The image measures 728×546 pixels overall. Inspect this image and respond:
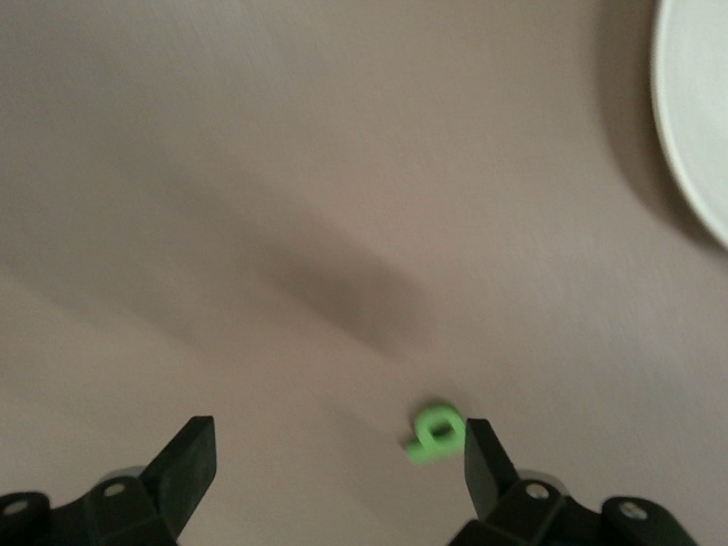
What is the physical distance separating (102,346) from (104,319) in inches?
0.58

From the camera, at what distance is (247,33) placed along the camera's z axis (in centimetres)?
18.3

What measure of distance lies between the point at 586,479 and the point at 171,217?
0.804 ft

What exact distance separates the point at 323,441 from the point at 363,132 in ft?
0.51

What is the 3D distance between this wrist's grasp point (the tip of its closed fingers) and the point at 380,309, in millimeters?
67

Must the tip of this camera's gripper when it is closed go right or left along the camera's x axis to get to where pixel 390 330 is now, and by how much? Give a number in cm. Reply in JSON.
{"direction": "right", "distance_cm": 2.1}

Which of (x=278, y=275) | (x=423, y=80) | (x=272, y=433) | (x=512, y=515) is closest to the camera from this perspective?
(x=512, y=515)

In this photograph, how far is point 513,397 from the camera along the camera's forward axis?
0.715 feet

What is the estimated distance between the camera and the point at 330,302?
0.687 feet

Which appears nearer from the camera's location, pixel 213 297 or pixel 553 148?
pixel 553 148

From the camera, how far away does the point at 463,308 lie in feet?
0.68

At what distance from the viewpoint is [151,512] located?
9.1 cm

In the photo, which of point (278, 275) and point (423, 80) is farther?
point (278, 275)

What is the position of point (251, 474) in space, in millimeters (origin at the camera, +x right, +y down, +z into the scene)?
(-62, 105, 235)

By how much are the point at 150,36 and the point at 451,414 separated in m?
0.22

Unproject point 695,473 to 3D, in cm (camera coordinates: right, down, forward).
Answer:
(16.8, 10.0, 22.4)

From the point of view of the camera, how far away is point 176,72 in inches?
7.38

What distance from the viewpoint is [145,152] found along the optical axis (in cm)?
19.6

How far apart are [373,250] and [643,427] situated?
0.16 meters

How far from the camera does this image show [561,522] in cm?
9.7

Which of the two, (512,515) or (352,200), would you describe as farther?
(352,200)

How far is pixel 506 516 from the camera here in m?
0.09

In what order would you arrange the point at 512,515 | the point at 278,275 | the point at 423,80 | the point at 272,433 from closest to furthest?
the point at 512,515, the point at 423,80, the point at 278,275, the point at 272,433

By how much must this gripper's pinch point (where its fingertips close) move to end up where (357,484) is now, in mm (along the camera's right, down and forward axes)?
(5, 47, 69)

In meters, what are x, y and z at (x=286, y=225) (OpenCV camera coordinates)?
(-0.037, -0.024, 0.202)

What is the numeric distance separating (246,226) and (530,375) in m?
0.15

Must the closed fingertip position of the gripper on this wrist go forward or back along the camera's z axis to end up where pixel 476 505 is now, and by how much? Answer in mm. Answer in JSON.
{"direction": "back", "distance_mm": 28}
